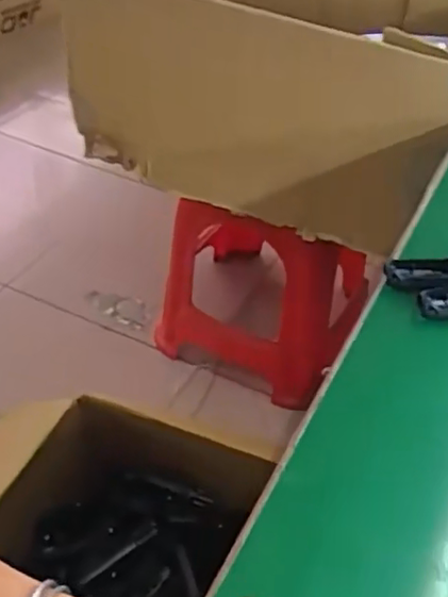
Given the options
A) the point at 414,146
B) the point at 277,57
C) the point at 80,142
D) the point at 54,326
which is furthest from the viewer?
the point at 80,142

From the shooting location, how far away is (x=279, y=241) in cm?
126.3

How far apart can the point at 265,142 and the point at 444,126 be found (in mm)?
323

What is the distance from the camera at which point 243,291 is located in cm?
170.0

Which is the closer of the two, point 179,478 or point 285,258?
point 179,478

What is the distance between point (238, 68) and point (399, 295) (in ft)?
1.88

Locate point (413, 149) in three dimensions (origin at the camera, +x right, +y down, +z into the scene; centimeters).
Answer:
(24.6, -19.4, 83.7)

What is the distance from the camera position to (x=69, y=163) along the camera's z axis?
87.34 inches

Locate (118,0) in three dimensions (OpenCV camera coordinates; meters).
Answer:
(-0.155, -0.446, 1.001)

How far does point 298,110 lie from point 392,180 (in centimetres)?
21.1

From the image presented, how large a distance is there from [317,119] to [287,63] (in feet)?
0.33

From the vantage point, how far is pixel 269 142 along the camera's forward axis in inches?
42.49

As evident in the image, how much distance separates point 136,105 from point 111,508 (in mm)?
662

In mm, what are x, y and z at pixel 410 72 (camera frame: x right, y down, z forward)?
(241, -294, 833)

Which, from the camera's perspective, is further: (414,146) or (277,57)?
(277,57)

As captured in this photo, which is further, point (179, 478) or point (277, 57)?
point (179, 478)

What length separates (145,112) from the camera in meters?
1.16

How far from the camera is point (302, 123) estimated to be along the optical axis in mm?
1020

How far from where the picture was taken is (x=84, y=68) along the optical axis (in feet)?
3.81

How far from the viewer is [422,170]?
0.84m

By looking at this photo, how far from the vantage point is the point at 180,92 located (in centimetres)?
109.1

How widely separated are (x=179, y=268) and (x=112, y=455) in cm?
46.1

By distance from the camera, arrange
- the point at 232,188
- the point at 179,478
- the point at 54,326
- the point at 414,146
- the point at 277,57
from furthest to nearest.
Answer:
the point at 54,326
the point at 232,188
the point at 179,478
the point at 277,57
the point at 414,146
